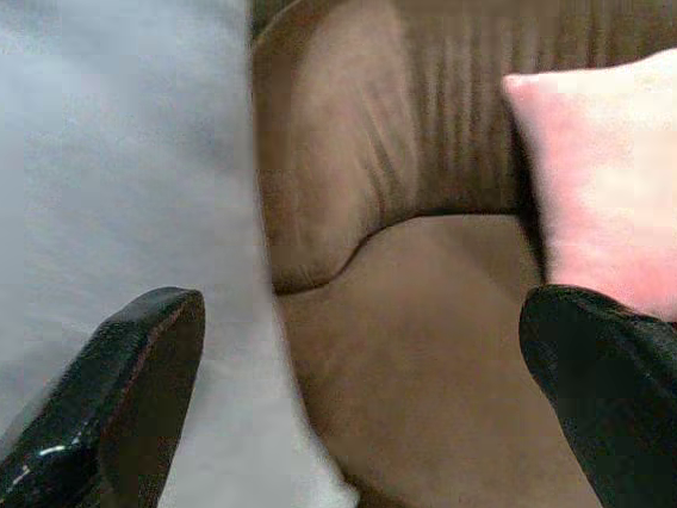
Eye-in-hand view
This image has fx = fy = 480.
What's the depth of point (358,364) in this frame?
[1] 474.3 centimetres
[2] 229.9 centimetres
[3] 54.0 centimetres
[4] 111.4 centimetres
3
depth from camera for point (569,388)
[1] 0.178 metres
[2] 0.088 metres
2
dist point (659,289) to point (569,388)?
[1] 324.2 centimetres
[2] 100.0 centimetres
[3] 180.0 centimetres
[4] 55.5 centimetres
4
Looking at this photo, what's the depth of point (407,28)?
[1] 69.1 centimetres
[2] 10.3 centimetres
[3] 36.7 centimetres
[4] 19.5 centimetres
1
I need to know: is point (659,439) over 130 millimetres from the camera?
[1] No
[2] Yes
1
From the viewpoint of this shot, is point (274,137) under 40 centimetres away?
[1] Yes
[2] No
2
